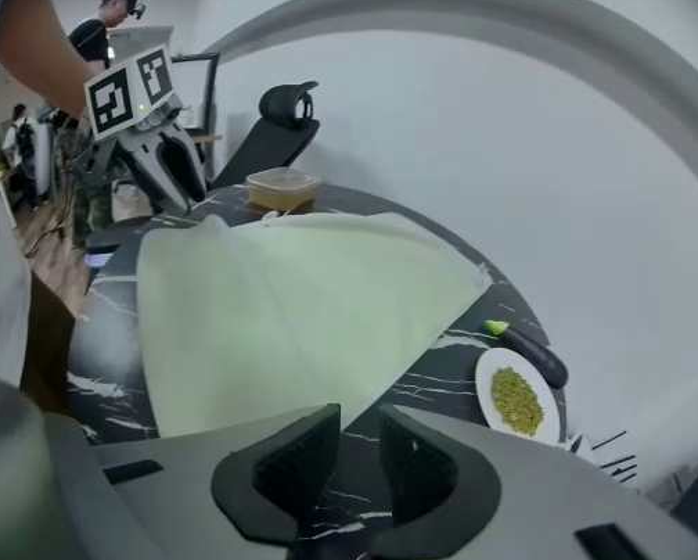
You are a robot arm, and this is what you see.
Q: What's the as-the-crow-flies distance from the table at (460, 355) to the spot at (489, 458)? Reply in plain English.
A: roughly 21.3 cm
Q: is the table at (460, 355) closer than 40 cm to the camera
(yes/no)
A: yes
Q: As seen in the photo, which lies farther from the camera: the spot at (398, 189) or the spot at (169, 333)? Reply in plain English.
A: It would be the spot at (398, 189).
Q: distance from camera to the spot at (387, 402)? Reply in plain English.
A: I'd say 16.9 cm.
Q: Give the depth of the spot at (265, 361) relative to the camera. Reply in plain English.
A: About 17.2 cm from the camera.
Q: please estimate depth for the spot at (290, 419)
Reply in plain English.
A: 7.8 cm or so.
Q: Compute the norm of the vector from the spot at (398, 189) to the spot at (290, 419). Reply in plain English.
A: 85.6 cm or so.
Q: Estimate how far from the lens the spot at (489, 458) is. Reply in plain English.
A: The spot at (489, 458) sits about 4.7 cm away.
